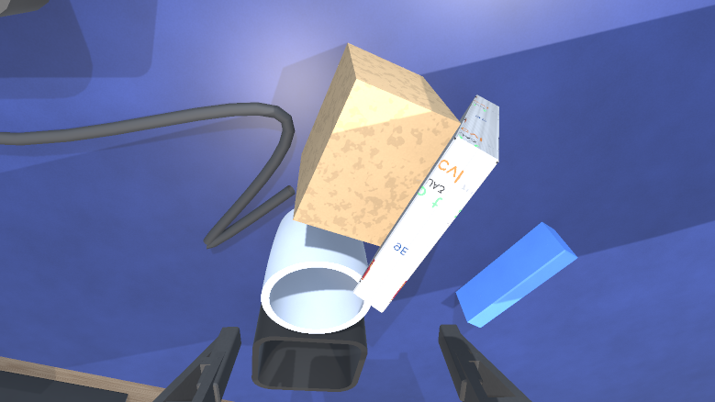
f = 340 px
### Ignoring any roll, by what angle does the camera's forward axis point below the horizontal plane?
53 deg.

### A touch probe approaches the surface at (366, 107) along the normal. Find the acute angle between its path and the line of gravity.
0 deg.

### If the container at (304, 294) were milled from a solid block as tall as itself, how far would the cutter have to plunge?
4.8 cm.

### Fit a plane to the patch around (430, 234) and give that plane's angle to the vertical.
62 deg.

